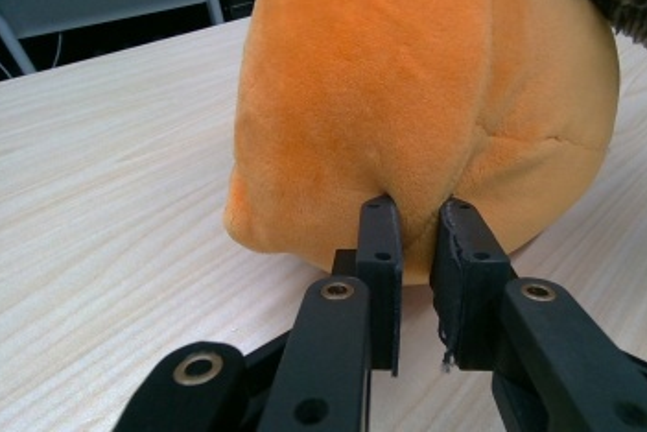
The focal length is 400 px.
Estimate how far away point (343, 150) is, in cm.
9.7
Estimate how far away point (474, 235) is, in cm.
8.3
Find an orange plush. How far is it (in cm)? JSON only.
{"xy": [423, 95], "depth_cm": 10.3}
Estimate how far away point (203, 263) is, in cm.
16.7
